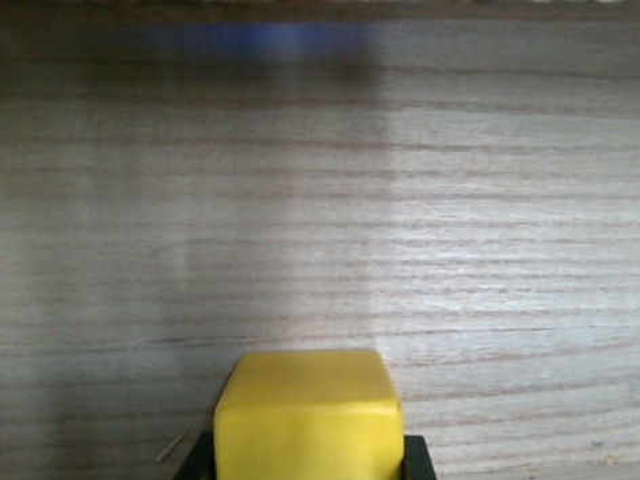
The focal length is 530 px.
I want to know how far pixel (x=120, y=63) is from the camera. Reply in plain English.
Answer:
Pixel (x=120, y=63) sits 17.3 cm from the camera.
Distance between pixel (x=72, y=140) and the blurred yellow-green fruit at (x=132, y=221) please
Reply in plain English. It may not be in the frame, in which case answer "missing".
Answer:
missing
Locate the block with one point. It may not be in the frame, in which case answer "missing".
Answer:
(x=308, y=461)
